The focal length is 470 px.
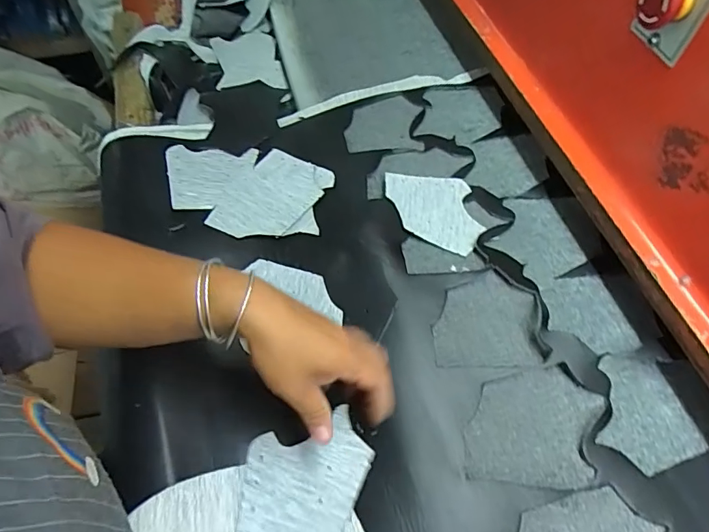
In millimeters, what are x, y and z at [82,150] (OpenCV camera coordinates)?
(-818, -349, 1421)

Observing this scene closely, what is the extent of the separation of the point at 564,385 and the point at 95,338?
0.40 m

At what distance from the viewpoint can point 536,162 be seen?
60.7 cm

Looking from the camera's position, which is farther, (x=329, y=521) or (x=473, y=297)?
(x=473, y=297)

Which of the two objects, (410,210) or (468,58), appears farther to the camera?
(468,58)

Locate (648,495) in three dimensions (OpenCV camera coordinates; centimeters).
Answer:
(24.6, 19.2, 39.3)

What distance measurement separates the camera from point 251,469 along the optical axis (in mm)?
404

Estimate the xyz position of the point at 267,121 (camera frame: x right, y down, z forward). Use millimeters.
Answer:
(-115, -189, 618)

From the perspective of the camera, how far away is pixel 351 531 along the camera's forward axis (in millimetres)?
379

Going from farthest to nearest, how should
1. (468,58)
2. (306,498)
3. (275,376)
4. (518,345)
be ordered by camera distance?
(468,58) → (518,345) → (306,498) → (275,376)

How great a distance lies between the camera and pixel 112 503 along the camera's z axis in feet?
0.88

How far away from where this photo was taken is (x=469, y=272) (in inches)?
19.75

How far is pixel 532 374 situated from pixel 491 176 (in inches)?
10.03

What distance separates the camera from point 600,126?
2.249 feet

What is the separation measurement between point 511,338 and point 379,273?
0.481 feet

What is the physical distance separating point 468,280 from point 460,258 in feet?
0.10

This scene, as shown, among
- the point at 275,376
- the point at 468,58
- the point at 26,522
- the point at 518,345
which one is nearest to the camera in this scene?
the point at 26,522

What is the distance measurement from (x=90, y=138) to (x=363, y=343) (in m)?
1.39

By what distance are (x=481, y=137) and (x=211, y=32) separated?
45.5cm

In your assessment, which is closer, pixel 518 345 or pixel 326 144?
pixel 518 345

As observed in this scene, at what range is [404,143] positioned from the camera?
1.990ft

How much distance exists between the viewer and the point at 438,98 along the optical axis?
0.65 m

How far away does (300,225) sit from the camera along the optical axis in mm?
531
